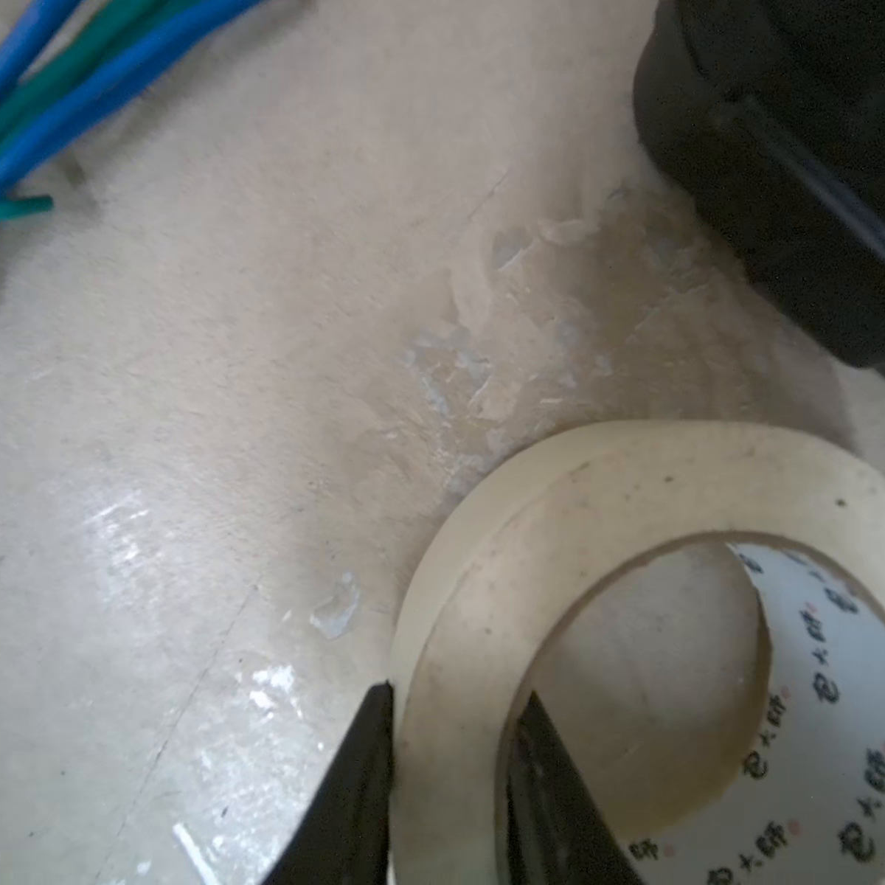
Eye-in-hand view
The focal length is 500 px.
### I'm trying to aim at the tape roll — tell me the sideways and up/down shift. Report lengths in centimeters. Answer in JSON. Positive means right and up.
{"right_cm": 2.6, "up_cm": 4.3}

